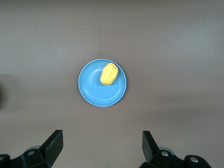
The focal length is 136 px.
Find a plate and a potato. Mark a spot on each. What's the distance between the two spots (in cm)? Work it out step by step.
Plate: pixel (94, 93), depth ≈ 58.2 cm
Potato: pixel (109, 74), depth ≈ 52.6 cm
Gap across the image ≈ 10.1 cm
Depth gap = 58.2 − 52.6 = 5.6 cm
Total distance = √(gap across the image² + depth gap²) = √(10.1² + 5.6²) = 11.5 cm
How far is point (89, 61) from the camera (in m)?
0.575
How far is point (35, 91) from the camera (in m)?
0.599
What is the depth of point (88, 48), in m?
0.569
